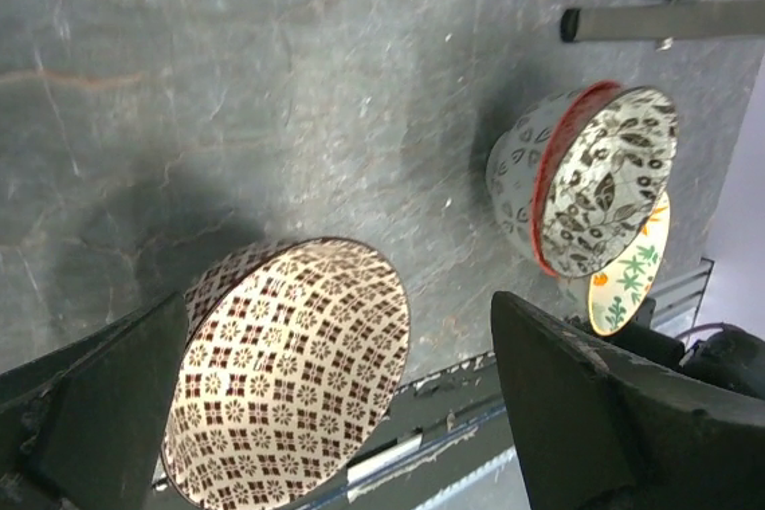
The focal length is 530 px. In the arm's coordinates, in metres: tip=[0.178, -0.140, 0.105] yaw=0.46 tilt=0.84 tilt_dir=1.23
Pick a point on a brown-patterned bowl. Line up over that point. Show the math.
Brown-patterned bowl: pixel (291, 369)
Spot straight below the gripper: (262, 255)
Error right in the image ~ 0.032 m
Error up in the image ~ -0.079 m
Image right, in the arm's axes = (cos(yaw), sin(yaw)) = (cos(0.46), sin(0.46)) = (0.896, 0.444)
Image up, in the arm's axes = (-sin(yaw), cos(yaw)) = (-0.444, 0.896)
Move = error right * image right + error up * image up = 0.032 * (0.896, 0.444) + (-0.079) * (-0.444, 0.896) = (0.064, -0.057) m
New position = tip + move = (0.178, -0.140) + (0.064, -0.057) = (0.242, -0.197) m
Distance to move = sqrt(0.064**2 + (-0.057)**2) = 0.086 m
Lined up before the move (within 0.02 m)? 0.086 >= 0.02, so no
